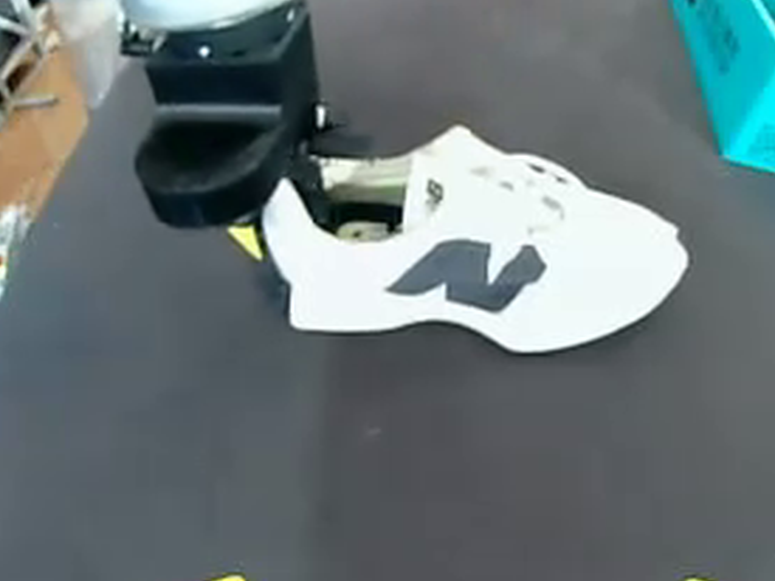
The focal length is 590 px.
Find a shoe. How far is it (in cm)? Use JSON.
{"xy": [477, 238], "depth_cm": 33.9}
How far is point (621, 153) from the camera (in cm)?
50.9
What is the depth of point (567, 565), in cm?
35.6
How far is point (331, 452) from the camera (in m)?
0.372
